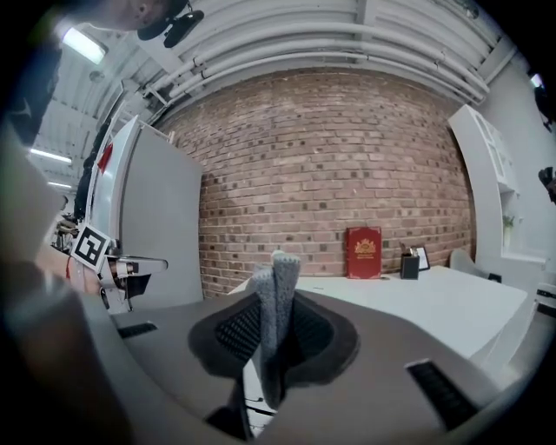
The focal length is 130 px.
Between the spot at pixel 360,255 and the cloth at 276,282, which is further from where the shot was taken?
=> The spot at pixel 360,255
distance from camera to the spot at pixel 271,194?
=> 78.3cm
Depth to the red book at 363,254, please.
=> 60.7cm
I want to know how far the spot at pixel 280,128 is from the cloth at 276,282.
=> 101.0cm
